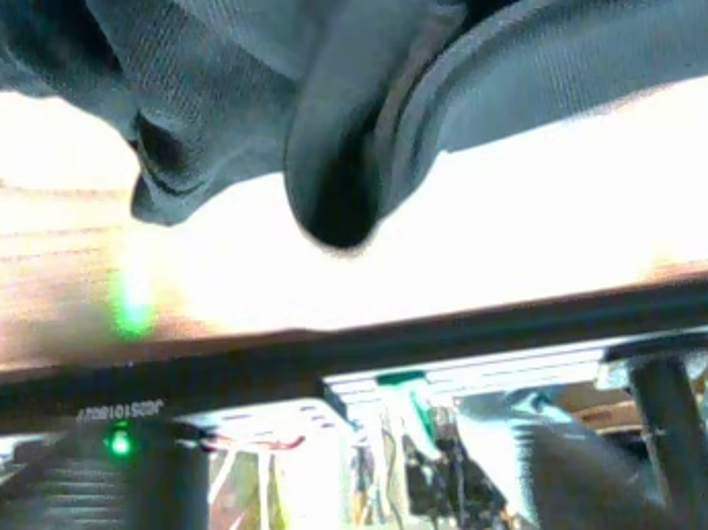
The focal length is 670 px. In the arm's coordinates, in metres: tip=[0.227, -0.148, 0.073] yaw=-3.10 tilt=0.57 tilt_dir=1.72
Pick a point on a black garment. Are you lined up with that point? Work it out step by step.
Black garment: pixel (321, 11)
Going straight down, the gripper lands at: (285, 106)
Gap right in the image ≈ 0.007 m
Gap up in the image ≈ 0.026 m
Image right, in the arm's axes = (cos(yaw), sin(yaw)) = (cos(-3.10), sin(-3.10)) = (-0.999, -0.042)
Image up, in the arm's axes = (-sin(yaw), cos(yaw)) = (0.042, -0.999)
Move = gap right × image right + gap up × image up = 0.007 × (-0.999, -0.042) + 0.026 × (0.042, -0.999) = (-0.006, -0.026) m
Goal = tip + move = (0.227, -0.148) + (-0.006, -0.026) = (0.221, -0.174) m
Distance to move = √((-0.006)² + (-0.026)²) = 0.027 m
Lined up (within 0.02 m)? 0.027 ≥ 0.02, so no
